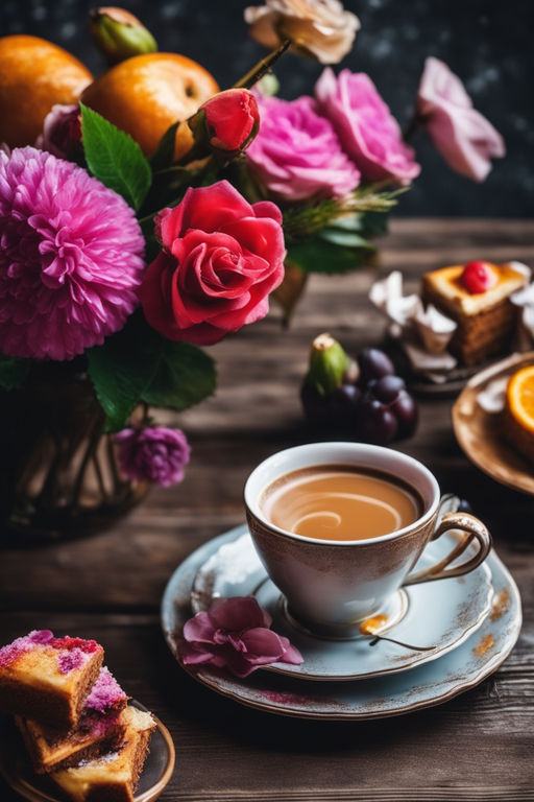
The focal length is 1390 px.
What's the distance to the ceramic teacup from the camera position, in millimetres? Answer in a sentence.
=> The ceramic teacup is at a depth of 668 millimeters.
Guess how far the red rose at x=214, y=264 is from the lens. (in millimetres) Answer in a sentence.
=> Along the camera's viewing axis, the red rose at x=214, y=264 is 678 millimeters out.
Can you measure the orange fruit at x=151, y=97 to the stacked plate at x=362, y=661, in millimetres? Answer in a sentence.
=> Going straight from the orange fruit at x=151, y=97 to the stacked plate at x=362, y=661 covers 317 millimeters.
In the actual world, the red rose at x=214, y=264 is how far from the point at x=79, y=421, in millimetres? Answer in a sentence.
=> From the red rose at x=214, y=264 to the point at x=79, y=421 it is 175 millimeters.
How much distance separates the camera from the point at x=79, y=421, in millimetres? Answer in a sentence.
=> In this image, the depth of the point at x=79, y=421 is roughly 810 millimeters.
Any idea how far the ceramic teacup at x=355, y=564 is from the point at x=343, y=482, in millimetres? Answer in a sentence.
=> Measured point to point, the ceramic teacup at x=355, y=564 and the point at x=343, y=482 are 80 millimeters apart.
